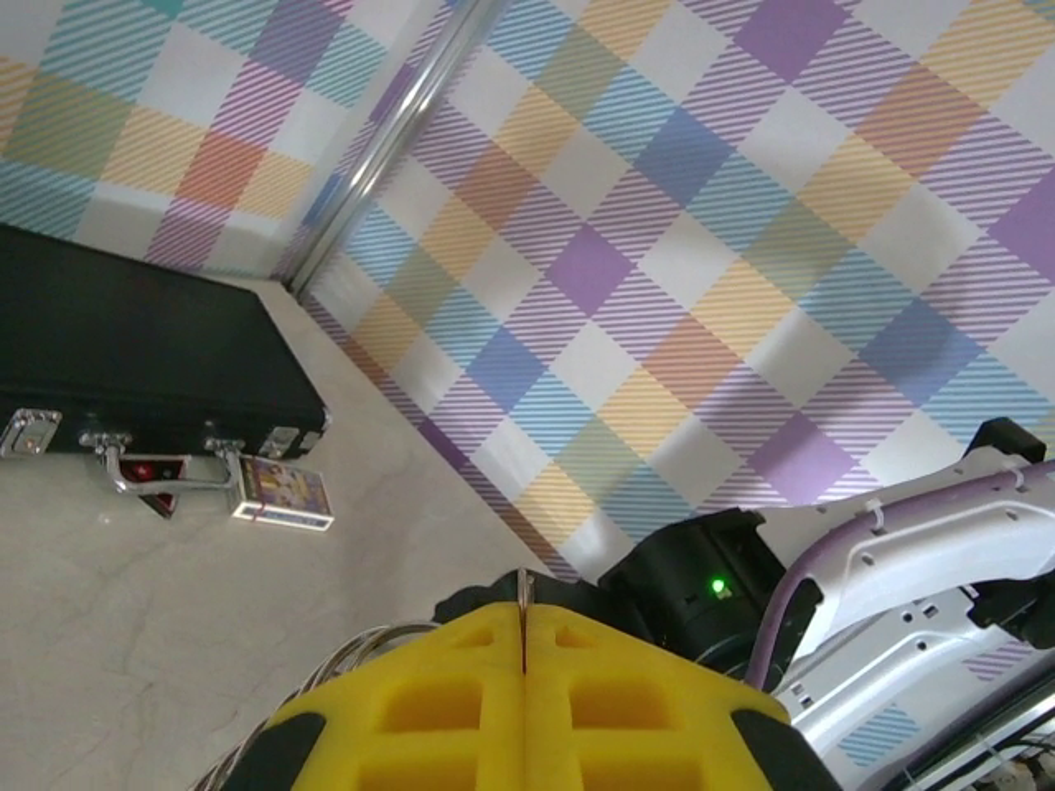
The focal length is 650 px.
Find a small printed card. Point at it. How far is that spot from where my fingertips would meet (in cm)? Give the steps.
Where the fingertips would meet: at (523, 642), depth ≈ 9.3 cm
Small printed card: at (276, 493), depth ≈ 55.8 cm
Forward = object depth - fingertip depth = 55.8 - 9.3 = 46.5 cm
Right of the fingertips ≈ -21.0 cm
Down from the fingertips ≈ 4.8 cm
Straight-line distance = sqrt(forward^2 + right^2 + down^2) = sqrt(46.5^2 + (-21.0)^2 + 4.8^2) = 51.2 cm
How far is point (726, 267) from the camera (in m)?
0.78
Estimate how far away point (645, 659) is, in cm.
7.3
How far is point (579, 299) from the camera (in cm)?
84.9
